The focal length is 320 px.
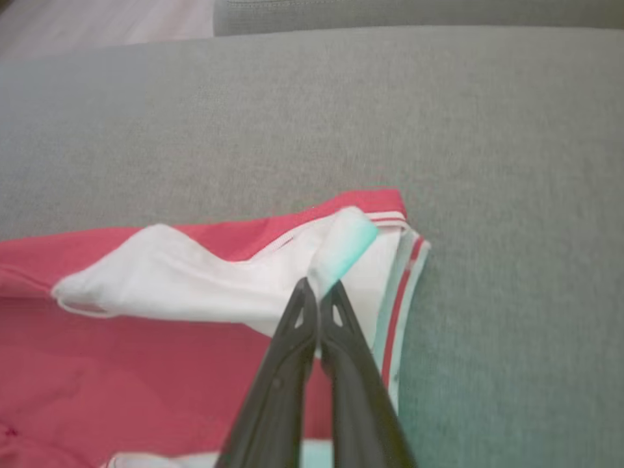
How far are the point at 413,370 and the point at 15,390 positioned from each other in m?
0.235

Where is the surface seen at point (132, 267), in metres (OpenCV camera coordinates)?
(-0.072, 0.014, 0.128)

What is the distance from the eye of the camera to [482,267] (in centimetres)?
16.6

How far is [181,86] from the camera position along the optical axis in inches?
11.64

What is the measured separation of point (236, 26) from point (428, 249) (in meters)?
0.458

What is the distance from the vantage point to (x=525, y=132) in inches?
8.03

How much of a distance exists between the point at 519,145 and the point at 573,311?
105 millimetres

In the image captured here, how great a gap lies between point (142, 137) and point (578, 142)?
1.015ft

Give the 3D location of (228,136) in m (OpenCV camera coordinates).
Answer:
(-0.062, -0.072, 0.245)

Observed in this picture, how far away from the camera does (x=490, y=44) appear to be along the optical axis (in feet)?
0.848

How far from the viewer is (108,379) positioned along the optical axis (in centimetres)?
17.4

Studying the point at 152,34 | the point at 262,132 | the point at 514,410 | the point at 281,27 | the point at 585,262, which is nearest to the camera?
the point at 514,410

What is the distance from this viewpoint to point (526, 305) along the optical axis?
0.153m

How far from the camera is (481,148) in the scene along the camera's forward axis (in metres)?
0.202

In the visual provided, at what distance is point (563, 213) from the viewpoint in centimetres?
17.3

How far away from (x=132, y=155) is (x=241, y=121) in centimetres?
9.1

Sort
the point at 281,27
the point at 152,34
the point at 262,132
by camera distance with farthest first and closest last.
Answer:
the point at 152,34 → the point at 281,27 → the point at 262,132

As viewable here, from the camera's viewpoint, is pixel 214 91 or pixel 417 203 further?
pixel 214 91

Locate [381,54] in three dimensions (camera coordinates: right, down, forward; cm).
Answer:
(5.7, -14.5, 27.1)

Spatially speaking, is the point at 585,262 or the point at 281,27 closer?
the point at 585,262

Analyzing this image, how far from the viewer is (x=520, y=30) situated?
0.265 metres

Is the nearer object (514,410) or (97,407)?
(514,410)

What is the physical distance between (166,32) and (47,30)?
0.720 meters
